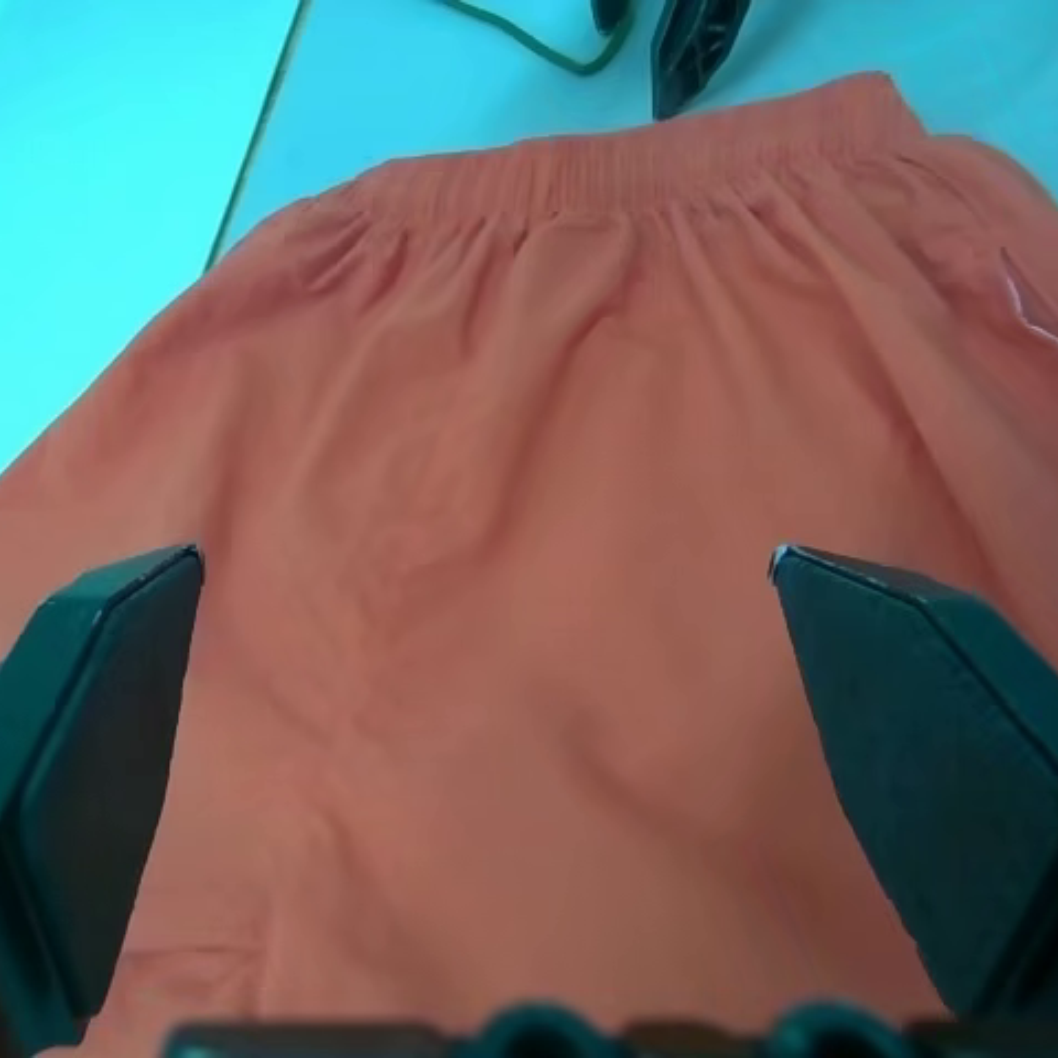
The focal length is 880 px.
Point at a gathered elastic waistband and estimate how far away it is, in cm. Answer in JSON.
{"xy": [651, 166], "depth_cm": 28.7}
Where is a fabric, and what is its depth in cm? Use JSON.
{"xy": [488, 428], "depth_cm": 27.2}
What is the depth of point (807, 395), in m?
0.22
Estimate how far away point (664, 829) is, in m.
0.19
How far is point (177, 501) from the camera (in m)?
0.32
